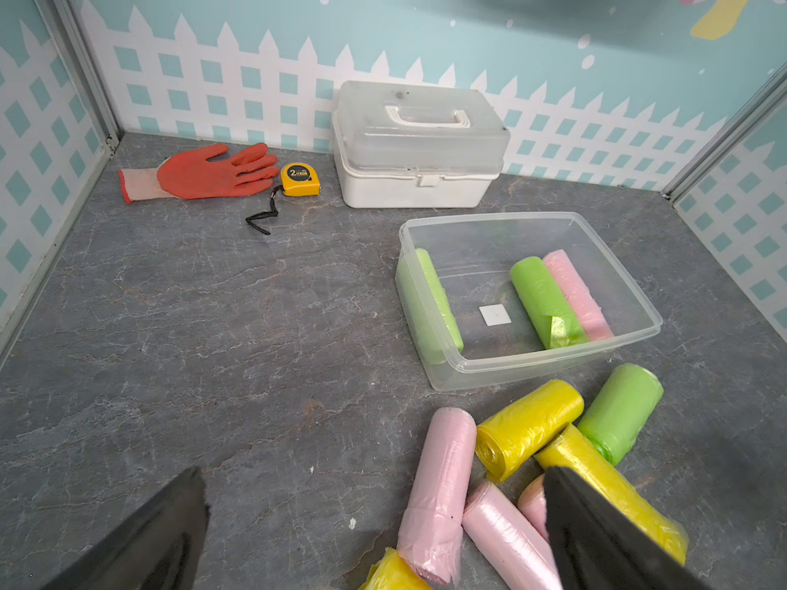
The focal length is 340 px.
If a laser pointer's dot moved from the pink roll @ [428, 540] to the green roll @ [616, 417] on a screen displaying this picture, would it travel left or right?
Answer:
right
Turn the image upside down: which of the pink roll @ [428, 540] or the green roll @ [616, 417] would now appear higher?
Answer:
the pink roll
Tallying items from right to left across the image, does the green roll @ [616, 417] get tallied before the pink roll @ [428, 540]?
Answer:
yes
